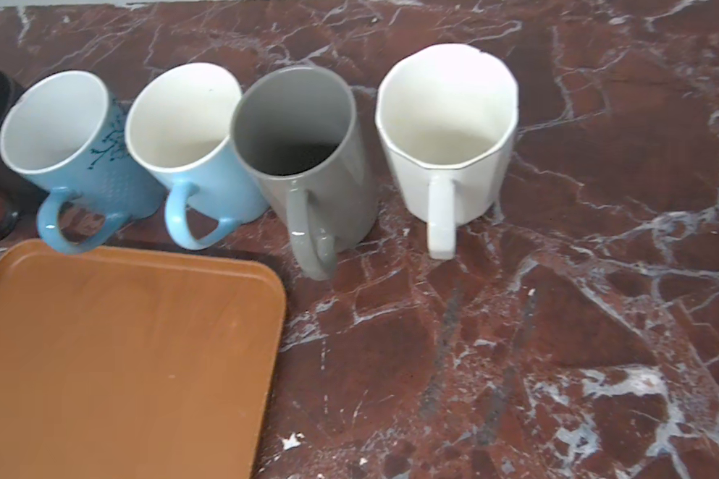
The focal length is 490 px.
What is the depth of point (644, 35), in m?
0.421
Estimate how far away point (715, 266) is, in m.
0.338
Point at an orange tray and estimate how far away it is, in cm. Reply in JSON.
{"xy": [108, 370], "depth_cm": 37.6}
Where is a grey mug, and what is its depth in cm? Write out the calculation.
Position in the image: (296, 134)
Opposite edges: (266, 75), (361, 240)
Size in pixels = √((361 − 266)² + (240 − 75)²) = 190 px
Physical size ≈ 12.9 cm
Depth = focal length × physical size ÷ size in pixels = 490 × 12.9 ÷ 190 = 33.3 cm
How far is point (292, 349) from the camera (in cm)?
36.2
